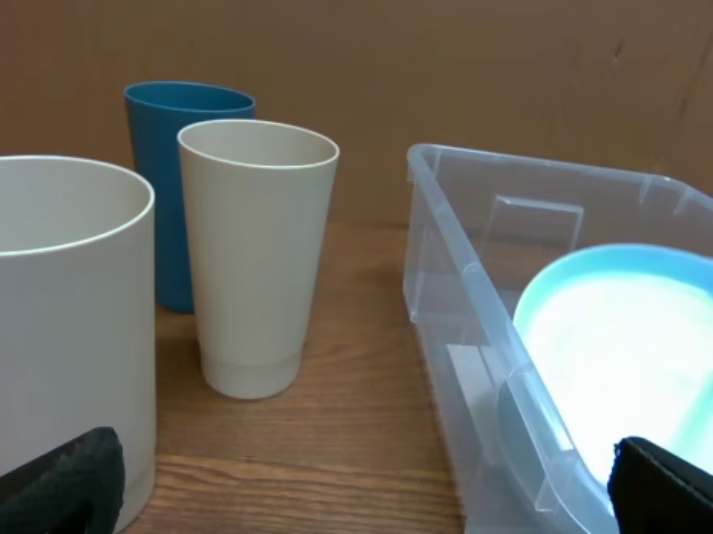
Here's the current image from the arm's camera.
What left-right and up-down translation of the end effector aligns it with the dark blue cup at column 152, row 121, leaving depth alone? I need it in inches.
left 5.5, then up 0.9
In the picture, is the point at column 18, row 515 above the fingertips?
no
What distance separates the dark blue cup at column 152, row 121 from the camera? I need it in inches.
12.5
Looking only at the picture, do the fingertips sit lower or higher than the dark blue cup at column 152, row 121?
lower
